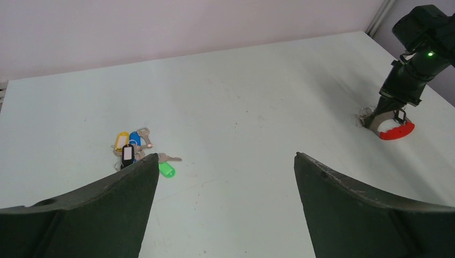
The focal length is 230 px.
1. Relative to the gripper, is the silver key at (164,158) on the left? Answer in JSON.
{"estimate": true}
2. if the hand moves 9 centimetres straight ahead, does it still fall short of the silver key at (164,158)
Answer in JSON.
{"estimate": true}
